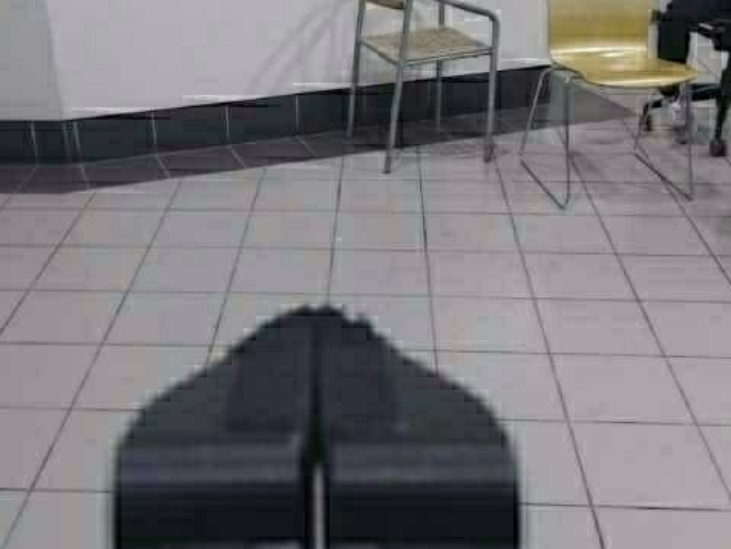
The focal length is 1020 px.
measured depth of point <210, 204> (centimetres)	305
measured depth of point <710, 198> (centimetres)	312
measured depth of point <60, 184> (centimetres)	317
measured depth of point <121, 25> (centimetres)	316
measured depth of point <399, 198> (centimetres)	310
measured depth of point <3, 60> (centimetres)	311
